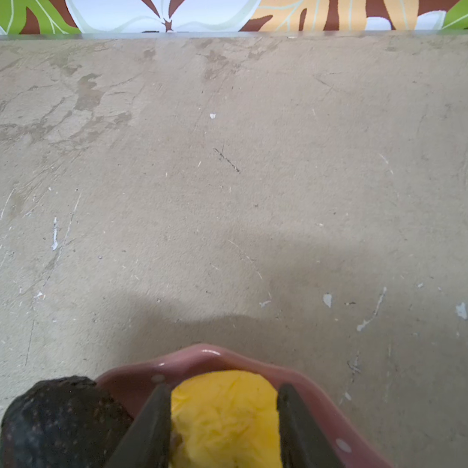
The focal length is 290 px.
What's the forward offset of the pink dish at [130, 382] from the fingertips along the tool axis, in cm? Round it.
Looks like 4 centimetres.
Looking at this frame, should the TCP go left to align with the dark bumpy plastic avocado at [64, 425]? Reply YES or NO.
YES.
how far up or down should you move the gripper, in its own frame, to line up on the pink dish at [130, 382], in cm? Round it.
The gripper should go 4 centimetres down.
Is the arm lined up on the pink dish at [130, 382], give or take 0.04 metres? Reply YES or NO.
NO.
